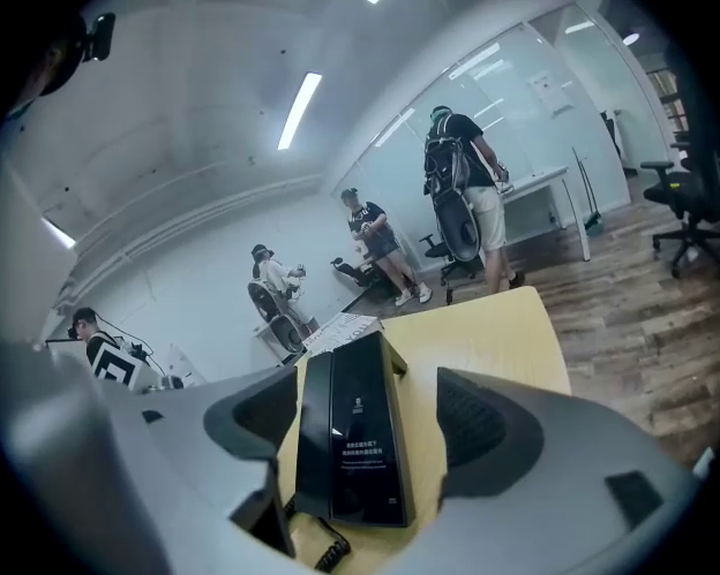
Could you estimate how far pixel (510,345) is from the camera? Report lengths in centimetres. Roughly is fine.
18 centimetres
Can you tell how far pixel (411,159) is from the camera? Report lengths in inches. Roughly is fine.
86 inches
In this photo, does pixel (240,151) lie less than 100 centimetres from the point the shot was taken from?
Nope
